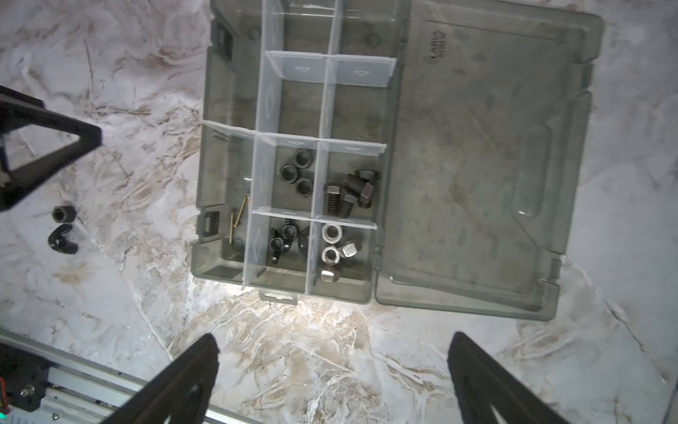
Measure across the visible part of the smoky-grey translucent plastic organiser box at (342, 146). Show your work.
Physical size: about 40.8 cm
Edges: (202, 136), (579, 165)
Size in pixels = sqrt((579 - 202)^2 + (165 - 136)^2) = 378 px
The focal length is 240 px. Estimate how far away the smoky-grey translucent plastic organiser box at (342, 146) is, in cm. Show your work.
Distance from the camera = focal length * physical size / size in pixels = 240 * 40.8 / 378 = 25.9 cm
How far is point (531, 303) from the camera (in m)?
0.272
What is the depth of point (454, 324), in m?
0.282
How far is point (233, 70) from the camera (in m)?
0.285
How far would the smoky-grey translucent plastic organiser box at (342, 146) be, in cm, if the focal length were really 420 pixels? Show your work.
Distance from the camera = focal length * physical size / size in pixels = 420 * 40.8 / 378 = 45.3 cm
